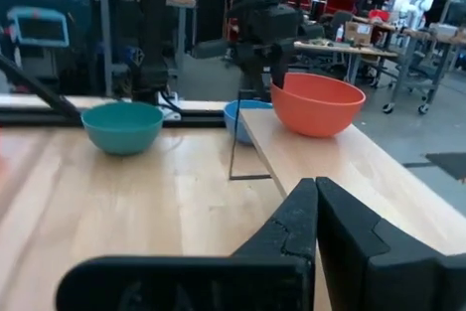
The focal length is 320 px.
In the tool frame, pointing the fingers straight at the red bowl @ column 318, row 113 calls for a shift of 0.039 m right and 0.072 m down.
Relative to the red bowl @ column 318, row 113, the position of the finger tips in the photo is lower.
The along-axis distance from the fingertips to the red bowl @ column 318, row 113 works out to 0.327 m.
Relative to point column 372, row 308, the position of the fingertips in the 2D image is higher.
